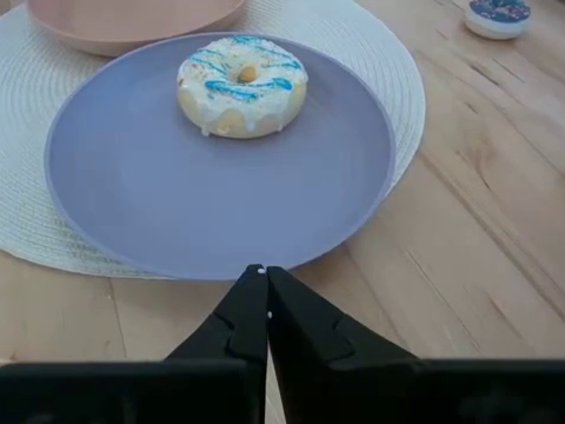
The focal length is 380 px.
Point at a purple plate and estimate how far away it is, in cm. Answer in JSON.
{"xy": [194, 205], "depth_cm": 21.1}
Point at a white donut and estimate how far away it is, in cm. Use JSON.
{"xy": [241, 77], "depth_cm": 24.8}
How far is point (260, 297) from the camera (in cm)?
8.4
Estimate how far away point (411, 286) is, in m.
0.19
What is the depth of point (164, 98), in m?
0.26
